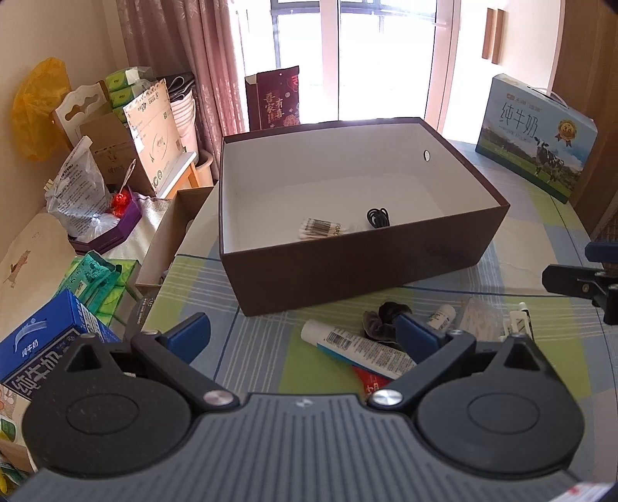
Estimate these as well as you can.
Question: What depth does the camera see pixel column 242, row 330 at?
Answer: ~33.3 cm.

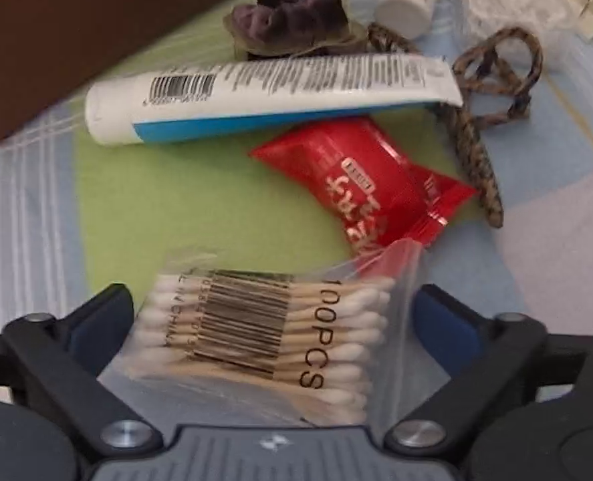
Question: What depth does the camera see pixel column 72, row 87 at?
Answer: ~21.4 cm.

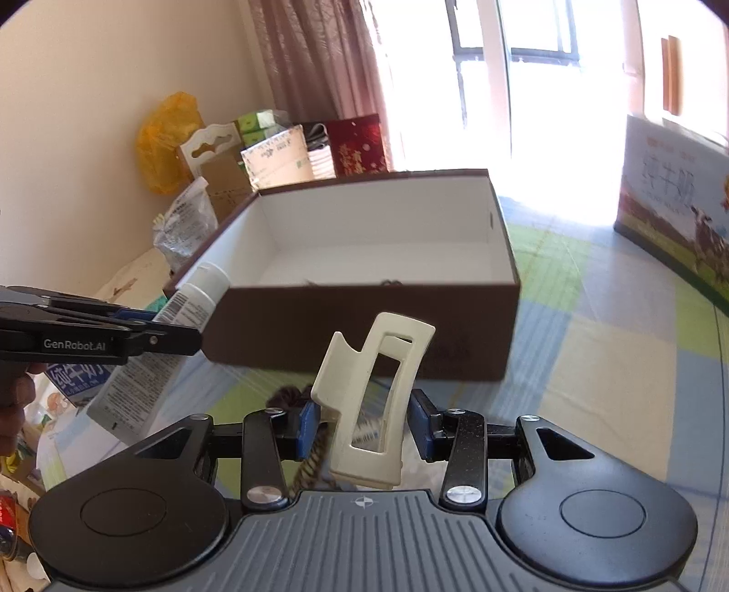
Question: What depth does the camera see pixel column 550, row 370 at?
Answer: ~30.1 cm.

